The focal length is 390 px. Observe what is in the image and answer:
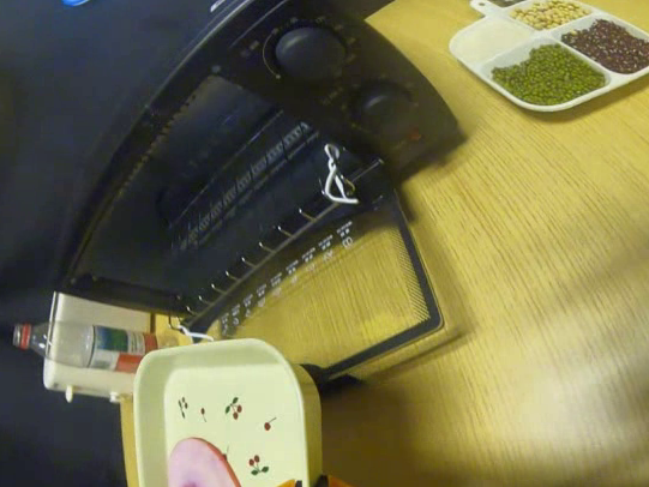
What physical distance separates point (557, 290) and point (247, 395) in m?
0.175

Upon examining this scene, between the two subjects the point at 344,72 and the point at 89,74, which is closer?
the point at 344,72

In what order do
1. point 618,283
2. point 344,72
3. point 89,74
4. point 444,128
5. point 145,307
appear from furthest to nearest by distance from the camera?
point 89,74, point 145,307, point 444,128, point 344,72, point 618,283

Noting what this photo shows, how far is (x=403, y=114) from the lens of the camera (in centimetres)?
22.0

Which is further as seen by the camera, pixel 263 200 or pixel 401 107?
pixel 263 200

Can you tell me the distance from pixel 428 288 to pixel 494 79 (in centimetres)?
20.3

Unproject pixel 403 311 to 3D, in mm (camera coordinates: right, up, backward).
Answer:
(47, -45, -222)

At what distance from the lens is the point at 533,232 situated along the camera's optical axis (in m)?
0.208

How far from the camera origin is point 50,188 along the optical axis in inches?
23.30

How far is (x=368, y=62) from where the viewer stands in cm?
19.7

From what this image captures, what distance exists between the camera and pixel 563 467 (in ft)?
0.446

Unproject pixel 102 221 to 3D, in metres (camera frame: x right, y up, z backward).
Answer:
(-0.165, 0.027, -0.256)

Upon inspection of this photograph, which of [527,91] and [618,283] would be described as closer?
[618,283]

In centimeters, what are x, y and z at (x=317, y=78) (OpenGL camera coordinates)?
(-0.3, 10.4, -19.4)

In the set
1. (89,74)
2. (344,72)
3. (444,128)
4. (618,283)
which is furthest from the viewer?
(89,74)

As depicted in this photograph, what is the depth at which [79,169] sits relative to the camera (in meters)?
0.594

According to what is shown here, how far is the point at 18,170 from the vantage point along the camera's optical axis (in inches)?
20.80

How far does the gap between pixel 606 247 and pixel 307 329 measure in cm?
21.2

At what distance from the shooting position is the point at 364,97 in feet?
0.700

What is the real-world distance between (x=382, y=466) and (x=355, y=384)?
6.7 centimetres

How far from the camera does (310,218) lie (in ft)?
0.850

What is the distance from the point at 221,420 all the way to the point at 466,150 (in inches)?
10.10

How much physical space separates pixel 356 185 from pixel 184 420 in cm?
20.1
